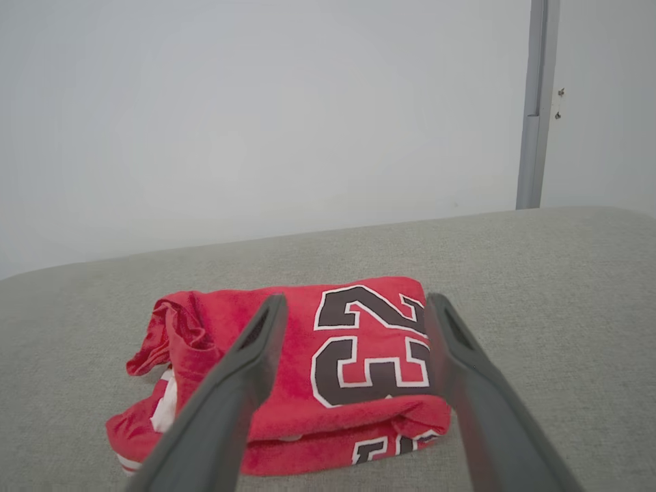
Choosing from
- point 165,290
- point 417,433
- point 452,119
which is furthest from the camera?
point 452,119

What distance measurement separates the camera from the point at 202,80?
1.897 ft

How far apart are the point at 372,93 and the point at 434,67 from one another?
0.344ft

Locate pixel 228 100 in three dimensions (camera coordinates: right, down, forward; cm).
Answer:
(-17.1, -25.1, 59.0)

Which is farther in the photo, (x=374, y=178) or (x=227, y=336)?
(x=374, y=178)

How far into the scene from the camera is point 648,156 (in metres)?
0.545

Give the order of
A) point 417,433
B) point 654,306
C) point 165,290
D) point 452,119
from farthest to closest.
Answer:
1. point 452,119
2. point 165,290
3. point 654,306
4. point 417,433

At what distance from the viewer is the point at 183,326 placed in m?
0.242

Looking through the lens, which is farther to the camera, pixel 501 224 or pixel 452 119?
pixel 452 119

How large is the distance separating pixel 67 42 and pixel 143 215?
1.045 ft

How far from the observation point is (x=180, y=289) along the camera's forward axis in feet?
1.271

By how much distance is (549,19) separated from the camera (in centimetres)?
47.5

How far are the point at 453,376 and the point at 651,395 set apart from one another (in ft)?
0.668

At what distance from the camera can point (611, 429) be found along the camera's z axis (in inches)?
6.87

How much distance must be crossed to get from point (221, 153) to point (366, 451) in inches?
22.77

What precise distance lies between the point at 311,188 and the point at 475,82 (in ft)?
1.099

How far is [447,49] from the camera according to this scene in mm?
515

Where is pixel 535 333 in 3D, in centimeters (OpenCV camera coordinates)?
(15.3, 6.5, 24.0)

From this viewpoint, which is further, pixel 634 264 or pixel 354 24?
pixel 354 24

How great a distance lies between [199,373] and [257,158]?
19.35 inches

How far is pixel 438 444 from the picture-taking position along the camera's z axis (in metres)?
0.194

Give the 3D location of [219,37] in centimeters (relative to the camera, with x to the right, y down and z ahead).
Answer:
(-17.4, -33.3, 54.3)

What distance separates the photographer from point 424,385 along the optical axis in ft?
0.576
